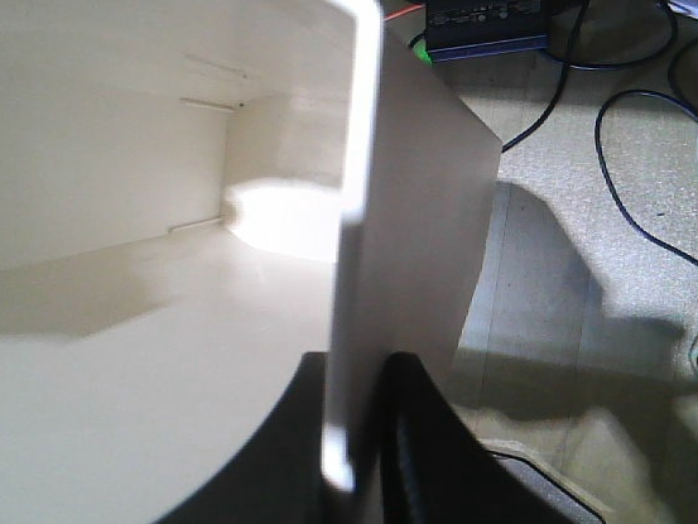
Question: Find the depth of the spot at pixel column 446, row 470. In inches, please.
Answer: 3.1 inches

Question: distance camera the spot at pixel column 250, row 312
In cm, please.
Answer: 40.0 centimetres

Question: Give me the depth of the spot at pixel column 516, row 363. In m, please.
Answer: 0.898 metres

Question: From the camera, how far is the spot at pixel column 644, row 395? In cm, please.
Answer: 84.1 centimetres

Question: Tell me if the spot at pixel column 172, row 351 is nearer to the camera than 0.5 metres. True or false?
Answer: true

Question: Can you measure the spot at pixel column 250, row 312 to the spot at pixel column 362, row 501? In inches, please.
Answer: 12.3 inches

